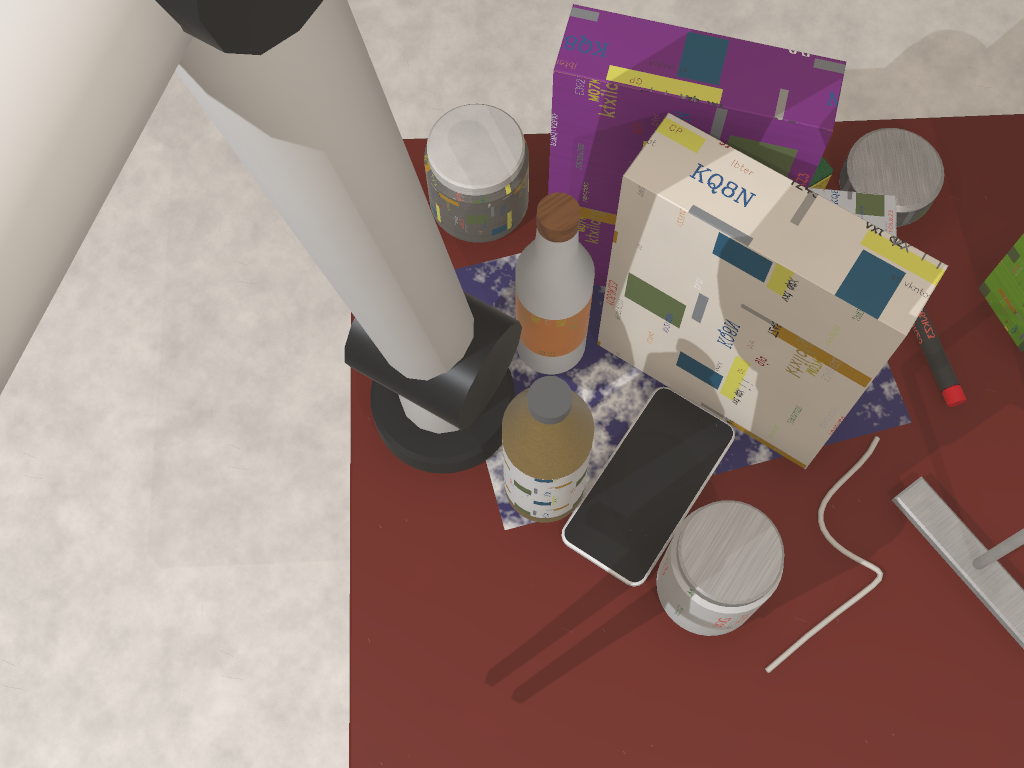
Between the jar at (x=720, y=567) and the phone at (x=648, y=486), the object deeper in the scene is the phone.
The bottle at (x=554, y=289) sits 897 mm from the camera.
In camera coordinates, pixel (x=473, y=407) has a depth of 893 mm.
Pixel (x=661, y=127) has a depth from the camera of 797 mm.
Pixel (x=454, y=454) has a depth from the camera of 979 mm.
Pixel (x=910, y=159) sits 1073 mm from the camera.
The scene depth at pixel (x=890, y=110) is 2006 mm.
Pixel (x=469, y=142) sits 1011 mm from the camera.
